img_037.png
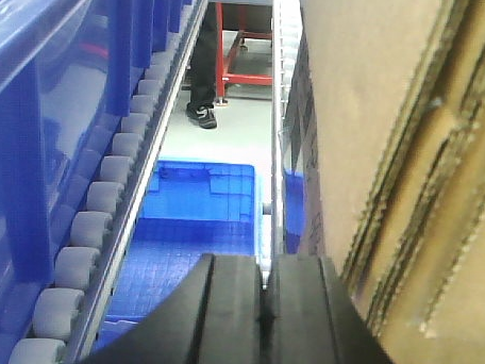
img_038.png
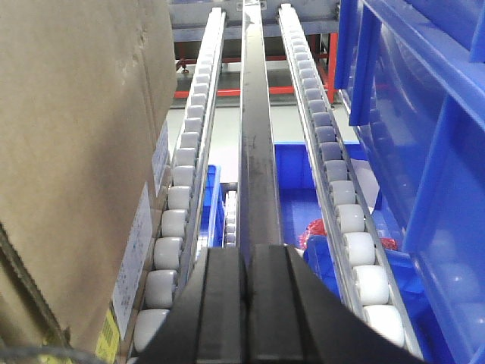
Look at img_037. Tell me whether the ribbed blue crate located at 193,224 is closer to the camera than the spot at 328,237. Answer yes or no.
No
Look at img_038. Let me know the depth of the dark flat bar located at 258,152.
38.8 cm
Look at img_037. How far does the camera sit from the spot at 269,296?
9.4 cm
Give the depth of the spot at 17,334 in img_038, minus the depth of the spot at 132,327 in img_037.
5.2 cm
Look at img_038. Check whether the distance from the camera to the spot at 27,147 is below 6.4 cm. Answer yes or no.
No
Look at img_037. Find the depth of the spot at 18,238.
26.7 cm
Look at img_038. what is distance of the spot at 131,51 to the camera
24.9 cm
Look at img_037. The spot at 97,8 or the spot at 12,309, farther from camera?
The spot at 97,8
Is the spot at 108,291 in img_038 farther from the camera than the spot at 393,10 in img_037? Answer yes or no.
Yes
